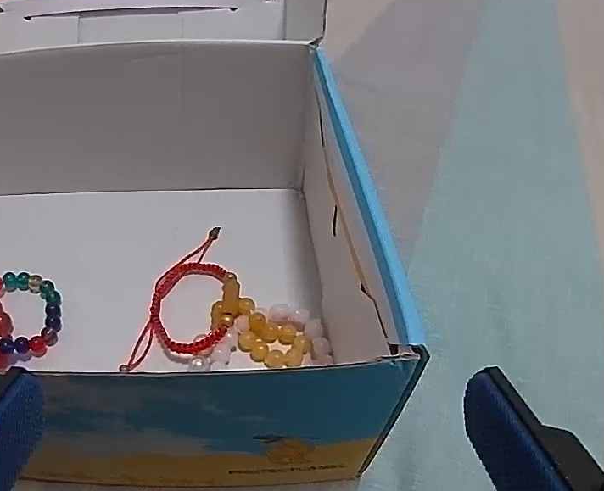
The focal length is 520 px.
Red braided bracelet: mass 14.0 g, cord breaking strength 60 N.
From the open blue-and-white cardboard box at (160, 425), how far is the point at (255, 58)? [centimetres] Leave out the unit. 23.8
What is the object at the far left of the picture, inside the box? It is a bracelet made of multicoloured beads.
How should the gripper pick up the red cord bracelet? Pinch the braided band gently and lift it slowly straight up, so it doesn't snag on the beads beside it.
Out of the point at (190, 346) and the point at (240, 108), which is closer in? point at (190, 346)
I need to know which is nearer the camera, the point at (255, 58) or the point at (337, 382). point at (337, 382)
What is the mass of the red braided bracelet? The red braided bracelet has a mass of 14.0 g.
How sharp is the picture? The picture is a little soft and grainy, with fine details such as the small print looking blurry.
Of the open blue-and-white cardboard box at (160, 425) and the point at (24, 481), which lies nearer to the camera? open blue-and-white cardboard box at (160, 425)
